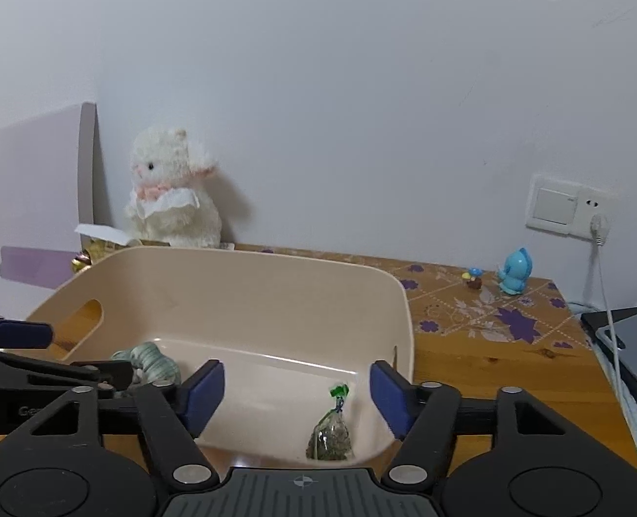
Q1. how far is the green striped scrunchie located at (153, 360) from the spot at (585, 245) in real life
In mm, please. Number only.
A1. 682

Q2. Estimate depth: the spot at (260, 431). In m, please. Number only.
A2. 0.295

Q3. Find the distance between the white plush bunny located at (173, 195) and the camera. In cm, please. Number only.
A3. 51.3

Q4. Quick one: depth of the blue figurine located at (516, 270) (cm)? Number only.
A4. 49.9

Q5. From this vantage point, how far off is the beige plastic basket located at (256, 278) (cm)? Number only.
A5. 35.2

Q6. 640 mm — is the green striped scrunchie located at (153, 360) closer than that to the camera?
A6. yep

